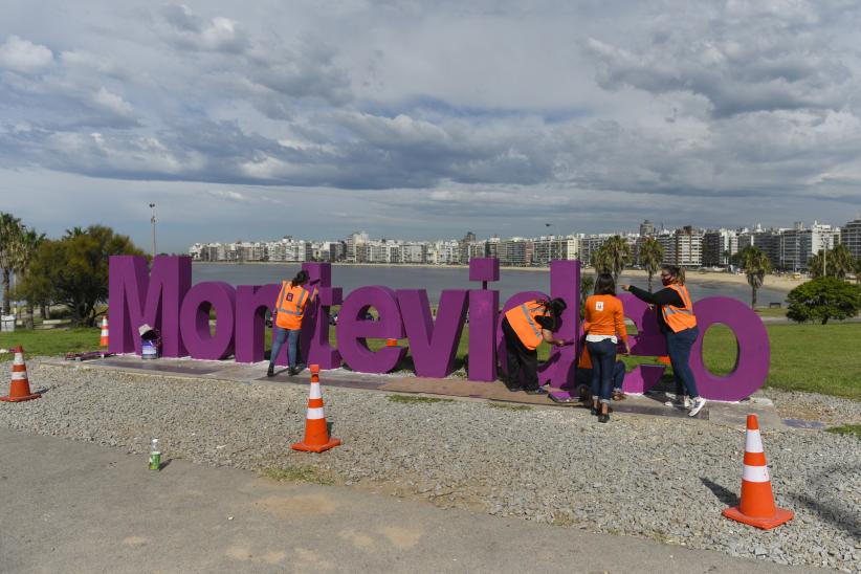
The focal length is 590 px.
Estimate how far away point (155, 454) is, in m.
6.039
